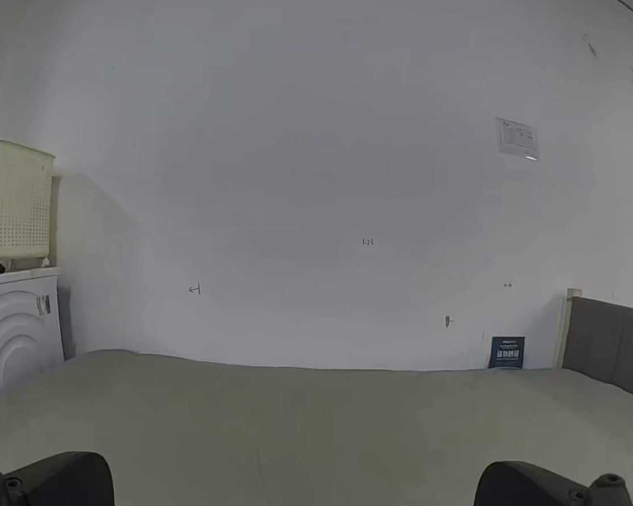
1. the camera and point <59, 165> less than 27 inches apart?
no
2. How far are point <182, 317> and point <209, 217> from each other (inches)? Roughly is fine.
16 inches
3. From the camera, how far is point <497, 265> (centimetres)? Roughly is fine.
118 centimetres
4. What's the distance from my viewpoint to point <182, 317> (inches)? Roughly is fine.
45 inches
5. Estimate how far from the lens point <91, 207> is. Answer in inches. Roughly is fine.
46 inches
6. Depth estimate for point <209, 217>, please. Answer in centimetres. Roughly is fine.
116 centimetres
